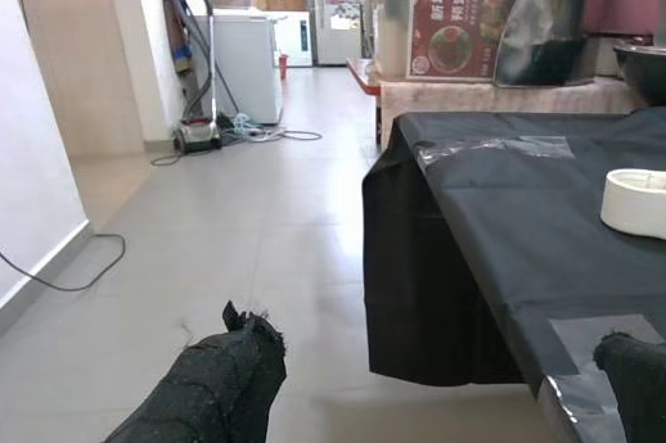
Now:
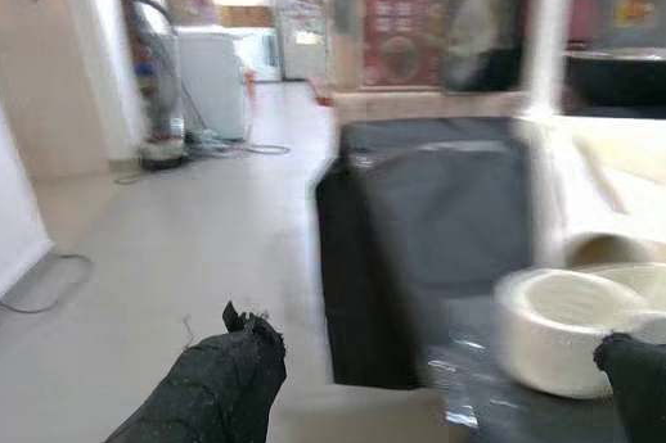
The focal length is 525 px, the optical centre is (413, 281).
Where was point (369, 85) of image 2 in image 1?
[418, 75]
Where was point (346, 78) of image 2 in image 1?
[393, 67]
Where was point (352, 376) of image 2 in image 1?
[391, 369]
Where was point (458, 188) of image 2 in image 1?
[535, 191]
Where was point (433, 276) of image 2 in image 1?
[529, 292]
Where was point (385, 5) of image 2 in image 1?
out of view
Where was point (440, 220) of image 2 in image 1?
[522, 226]
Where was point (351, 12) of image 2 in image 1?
out of view
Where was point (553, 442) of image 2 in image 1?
out of view
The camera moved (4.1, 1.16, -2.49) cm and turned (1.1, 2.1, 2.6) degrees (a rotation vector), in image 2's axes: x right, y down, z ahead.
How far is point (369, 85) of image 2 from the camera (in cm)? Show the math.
In image 1: (418, 75)
Lens distortion: small
Corrected for the turn = (418, 75) rotated by (-1.1, -2.1, -2.6) degrees = (390, 87)
Parallax in x = 390 − 369 = 21 px
Pixels from centre = 390 − 413 = -23 px
Depth = (focal length × move right − pixels from centre × move ahead) ÷ parallax = (525 × 4.1 − (-23) × (-2.49)) ÷ 21 = (2152.5 − 57.27) ÷ 21 = 2095.23 ÷ 21 = 99.8 cm
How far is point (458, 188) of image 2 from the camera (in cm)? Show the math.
In image 1: (535, 191)
Lens distortion: small
Corrected for the turn = (535, 191) rotated by (-1.1, -2.1, -2.6) degrees = (511, 197)
Parallax in x = 511 − 458 = 53 px
Pixels from centre = 511 − 413 = 98 px
Depth = (focal length × move right − pixels from centre × move ahead) ÷ parallax = (525 × 4.1 − 98 × (-2.49)) ÷ 53 = (2152.5 − (-244.02)) ÷ 53 = 2396.52 ÷ 53 = 45.2 cm
